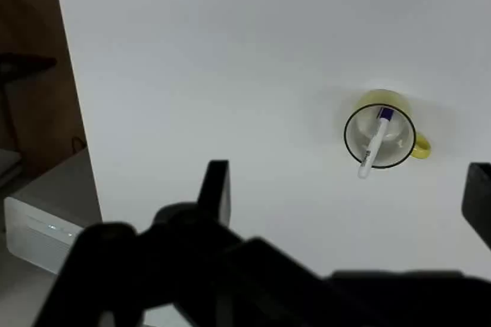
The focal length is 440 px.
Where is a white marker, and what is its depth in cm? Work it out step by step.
Position in the image: (385, 112)
Edge pixels: (362, 178), (387, 108)
Size in pixels = sqrt((387 - 362)^2 + (178 - 108)^2) = 74 px
True size: about 11.1 cm
Depth = focal length * true size / size in pixels = 440 * 11.1 / 74 = 66.0 cm
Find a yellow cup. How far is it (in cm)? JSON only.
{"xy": [404, 142], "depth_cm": 62.1}
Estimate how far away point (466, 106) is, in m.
0.638
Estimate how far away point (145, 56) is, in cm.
74.9
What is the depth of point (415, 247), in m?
0.749
